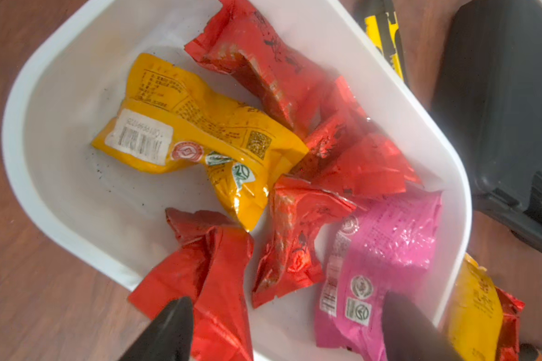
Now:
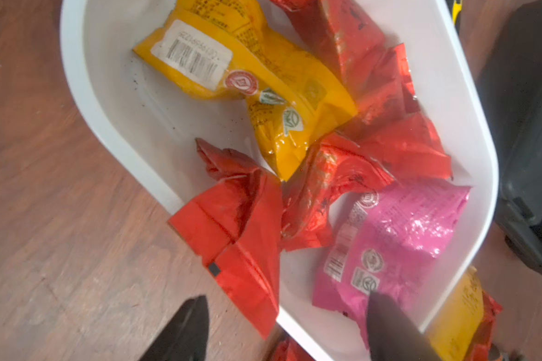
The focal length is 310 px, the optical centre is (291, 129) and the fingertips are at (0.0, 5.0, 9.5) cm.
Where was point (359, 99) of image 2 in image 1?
[309, 136]
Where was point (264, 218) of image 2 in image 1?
[223, 273]
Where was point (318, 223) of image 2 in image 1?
[303, 261]
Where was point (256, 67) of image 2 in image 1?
[197, 135]
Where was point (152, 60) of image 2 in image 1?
[108, 149]
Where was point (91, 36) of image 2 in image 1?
[36, 148]
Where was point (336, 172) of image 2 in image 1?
[298, 210]
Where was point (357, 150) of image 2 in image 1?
[311, 186]
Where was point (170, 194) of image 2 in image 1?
[130, 273]
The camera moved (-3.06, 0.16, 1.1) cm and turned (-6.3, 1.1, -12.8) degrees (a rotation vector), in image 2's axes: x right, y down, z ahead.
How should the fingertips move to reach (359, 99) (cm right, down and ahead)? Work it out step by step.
In image 1: (309, 136)
Lens distortion: small
Corrected for the turn = (309, 136) rotated by (6.3, -1.1, 12.8) degrees = (305, 105)
Parallax in x = 305 − 359 = -54 px
Pixels from centre = 305 − 291 = 14 px
Depth = (focal length × move right − pixels from centre × move ahead) / parallax = (310 × (-3.06) − 14 × 1.1) / (-54) = (-948.6 − 15.4) / (-54) = -964 / (-54) = 17.9 cm
Right of the camera = (x − centre x) × depth / focal length = (359 − 291) × 17.9 / 310 = 3.9 cm
Down from the camera = (y − centre y) × depth / focal length = (99 − 129) × 17.9 / 310 = -1.7 cm
From the fingertips = (right, down, depth) − fingertips = (3.9, -1.7, 17.9) − (0.0, 5.0, 9.5) = (3.9, -6.7, 8.4) cm
Between the fingers? no
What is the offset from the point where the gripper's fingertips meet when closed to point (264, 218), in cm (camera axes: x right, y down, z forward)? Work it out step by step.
In image 1: (223, 273)
Lens distortion: small
Corrected for the turn = (223, 273) rotated by (6.3, -1.1, 12.8) degrees = (194, 216)
Parallax in x = 194 − 264 = -70 px
Pixels from centre = 194 − 291 = -97 px
Depth = (focal length × move right − pixels from centre × move ahead) / parallax = (310 × (-3.06) − (-97) × 1.1) / (-70) = (-948.6 − (-106.7)) / (-70) = -841.9 / (-70) = 12.0 cm
Right of the camera ≈ -1.0 cm
Down from the camera ≈ 3.2 cm
From the fingertips = (right, down, depth) − fingertips = (-1.0, 3.2, 12.0) − (0.0, 5.0, 9.5) = (-1.0, -1.8, 2.5) cm
Between the fingers? no
